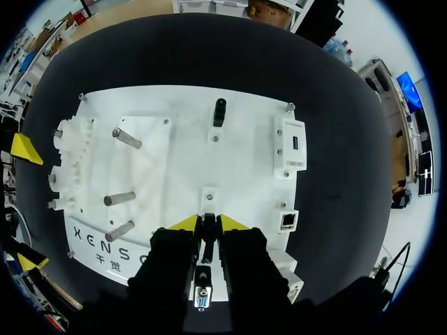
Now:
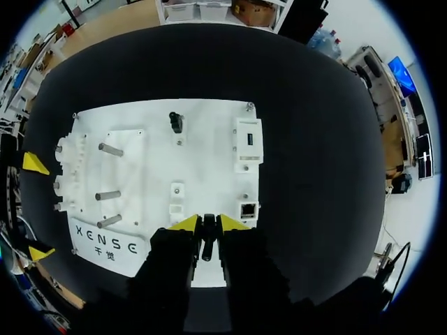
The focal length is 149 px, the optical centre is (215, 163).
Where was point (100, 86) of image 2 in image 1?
[115, 68]
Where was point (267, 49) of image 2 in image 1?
[299, 52]
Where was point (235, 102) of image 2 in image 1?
[274, 100]
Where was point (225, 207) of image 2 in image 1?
[261, 217]
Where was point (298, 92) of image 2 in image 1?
[328, 99]
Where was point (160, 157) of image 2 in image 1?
[190, 154]
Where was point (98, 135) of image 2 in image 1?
[109, 120]
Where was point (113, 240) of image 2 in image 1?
[121, 249]
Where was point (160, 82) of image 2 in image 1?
[189, 67]
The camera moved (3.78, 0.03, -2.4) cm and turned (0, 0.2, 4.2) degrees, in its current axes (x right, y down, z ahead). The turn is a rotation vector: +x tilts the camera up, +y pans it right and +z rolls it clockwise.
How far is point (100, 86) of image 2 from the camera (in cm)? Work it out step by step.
Match in image 1: (115, 68)
Lens distortion: too large to triangulate
Depth ≈ 17.6 cm
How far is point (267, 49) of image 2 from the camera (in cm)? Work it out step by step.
Match in image 1: (299, 52)
Lens distortion: too large to triangulate
Depth ≈ 20.0 cm
